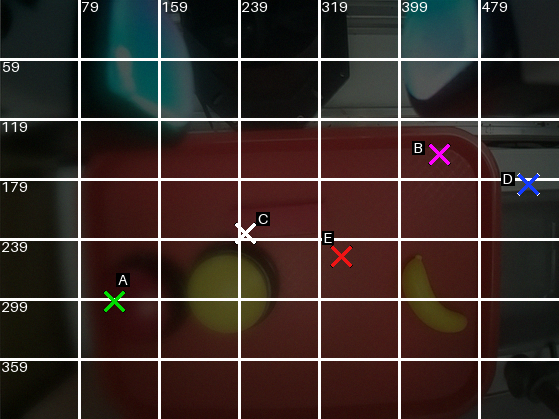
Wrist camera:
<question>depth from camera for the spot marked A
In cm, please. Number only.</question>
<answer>27.0</answer>
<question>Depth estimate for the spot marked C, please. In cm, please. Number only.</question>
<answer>28.7</answer>
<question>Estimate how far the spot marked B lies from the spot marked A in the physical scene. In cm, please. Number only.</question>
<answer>35.8</answer>
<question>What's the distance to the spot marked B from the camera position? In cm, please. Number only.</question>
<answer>29.4</answer>
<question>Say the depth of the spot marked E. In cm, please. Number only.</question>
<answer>29.7</answer>
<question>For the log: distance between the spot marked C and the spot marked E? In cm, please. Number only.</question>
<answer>10.2</answer>
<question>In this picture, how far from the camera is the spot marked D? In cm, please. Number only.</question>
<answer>31.3</answer>
